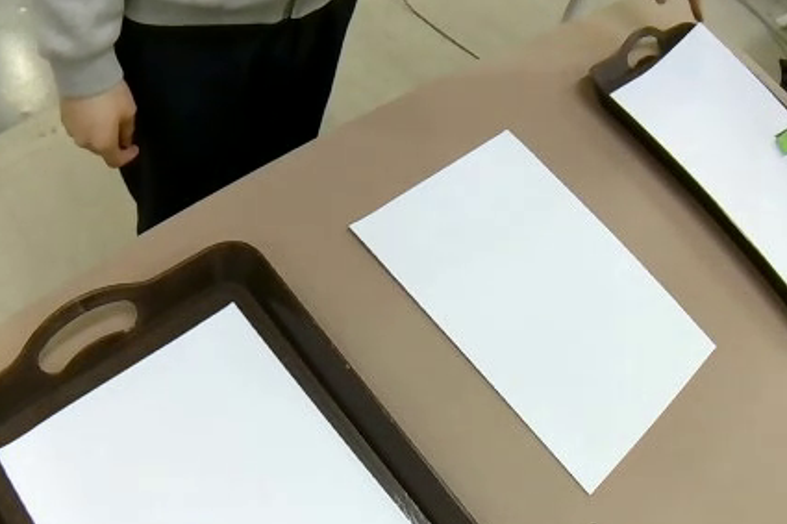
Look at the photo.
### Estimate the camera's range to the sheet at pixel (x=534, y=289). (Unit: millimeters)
About 569 millimeters.

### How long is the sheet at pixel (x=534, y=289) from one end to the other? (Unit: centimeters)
About 29.6 centimeters.

